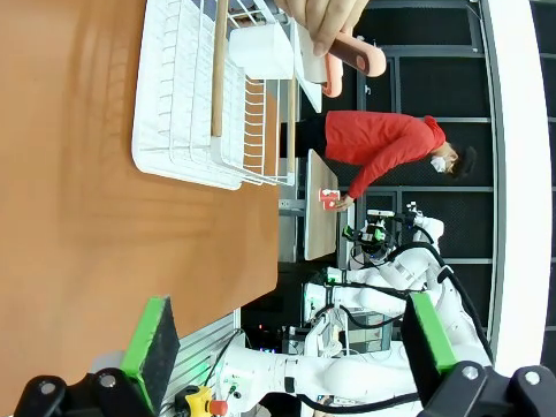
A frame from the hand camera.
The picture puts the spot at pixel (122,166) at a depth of 0.52 meters.
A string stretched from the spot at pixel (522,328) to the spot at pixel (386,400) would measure 4.03 meters.
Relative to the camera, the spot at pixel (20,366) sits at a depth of 0.33 meters.
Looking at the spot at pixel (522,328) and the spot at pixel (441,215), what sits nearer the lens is the spot at pixel (522,328).
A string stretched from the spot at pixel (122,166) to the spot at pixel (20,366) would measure 0.29 meters.
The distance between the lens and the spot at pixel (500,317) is 4.16 meters.
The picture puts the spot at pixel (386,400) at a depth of 0.97 meters.
